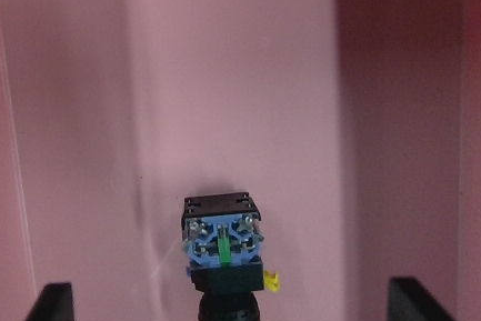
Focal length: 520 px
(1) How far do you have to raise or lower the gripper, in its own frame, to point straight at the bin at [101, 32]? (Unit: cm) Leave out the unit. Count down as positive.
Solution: -8.3
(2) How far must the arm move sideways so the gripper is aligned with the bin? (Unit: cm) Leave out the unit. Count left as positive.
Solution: +5.3
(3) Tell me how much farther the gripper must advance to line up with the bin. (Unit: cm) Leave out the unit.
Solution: 8.9
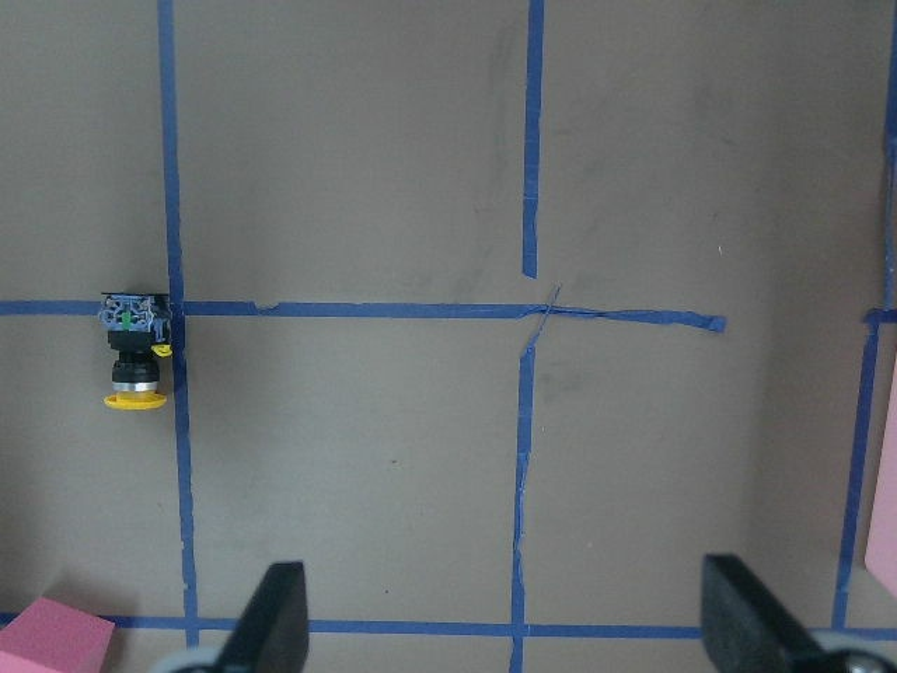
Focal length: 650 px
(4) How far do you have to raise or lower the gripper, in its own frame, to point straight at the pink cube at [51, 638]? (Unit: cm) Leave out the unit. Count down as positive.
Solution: +17.8
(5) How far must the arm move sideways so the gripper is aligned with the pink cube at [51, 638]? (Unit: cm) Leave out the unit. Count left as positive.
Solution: +29.0
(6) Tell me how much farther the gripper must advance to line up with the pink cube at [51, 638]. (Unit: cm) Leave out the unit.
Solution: 26.5
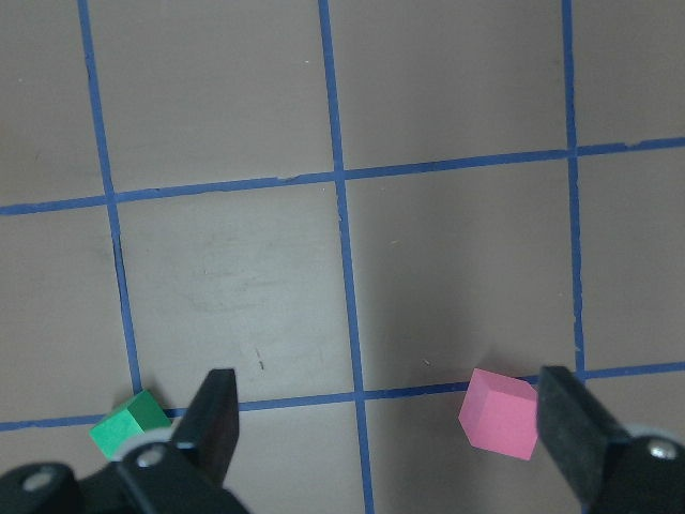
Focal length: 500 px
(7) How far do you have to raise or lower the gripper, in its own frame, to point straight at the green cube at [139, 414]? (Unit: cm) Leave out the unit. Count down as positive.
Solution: +19.0
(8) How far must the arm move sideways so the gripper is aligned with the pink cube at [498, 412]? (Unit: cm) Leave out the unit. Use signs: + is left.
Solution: -12.0
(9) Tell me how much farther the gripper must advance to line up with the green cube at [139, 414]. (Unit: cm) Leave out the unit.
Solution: 30.7
